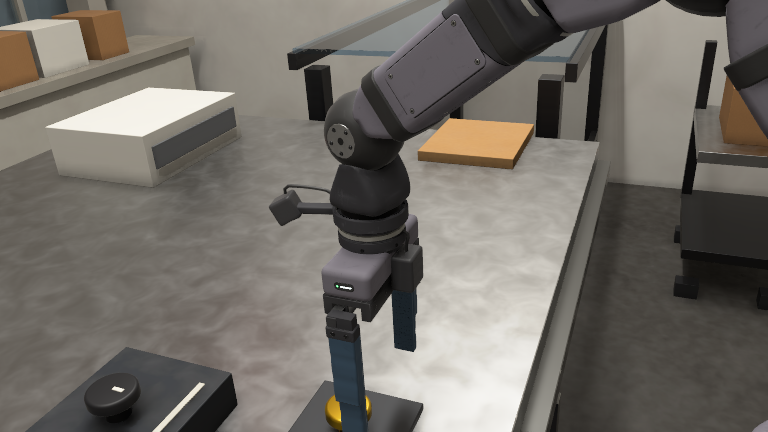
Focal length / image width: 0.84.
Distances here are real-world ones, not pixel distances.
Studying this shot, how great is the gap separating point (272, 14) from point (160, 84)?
0.758 meters

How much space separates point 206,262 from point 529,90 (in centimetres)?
259.8

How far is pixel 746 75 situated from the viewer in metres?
0.337

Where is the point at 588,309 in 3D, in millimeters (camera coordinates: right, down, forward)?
(755, 345, 2379)

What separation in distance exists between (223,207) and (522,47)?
3.236ft

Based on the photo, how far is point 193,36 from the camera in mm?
3856

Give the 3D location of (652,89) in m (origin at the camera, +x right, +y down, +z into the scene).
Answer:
(1.304, -0.614, 3.131)

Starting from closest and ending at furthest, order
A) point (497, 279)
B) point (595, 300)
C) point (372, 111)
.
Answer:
point (372, 111), point (497, 279), point (595, 300)

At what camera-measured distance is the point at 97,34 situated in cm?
329.1

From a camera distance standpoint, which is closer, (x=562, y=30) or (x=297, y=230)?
(x=562, y=30)

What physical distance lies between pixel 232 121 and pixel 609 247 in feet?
5.938

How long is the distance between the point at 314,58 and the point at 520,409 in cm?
150.3

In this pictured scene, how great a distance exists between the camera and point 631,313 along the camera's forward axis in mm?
2342

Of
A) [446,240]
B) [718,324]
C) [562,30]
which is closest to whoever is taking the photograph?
[562,30]

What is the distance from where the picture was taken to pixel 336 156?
21.68 inches

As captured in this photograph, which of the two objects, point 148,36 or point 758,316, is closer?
point 758,316

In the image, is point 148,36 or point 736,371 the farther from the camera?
point 148,36

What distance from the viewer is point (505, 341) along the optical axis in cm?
86.5

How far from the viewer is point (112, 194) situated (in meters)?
1.399

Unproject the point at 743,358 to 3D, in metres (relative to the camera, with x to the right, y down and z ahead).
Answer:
(1.165, 0.462, 2.089)

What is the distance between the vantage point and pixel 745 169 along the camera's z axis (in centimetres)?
312.6

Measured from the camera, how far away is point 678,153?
3212mm

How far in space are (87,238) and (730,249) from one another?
208.4 centimetres
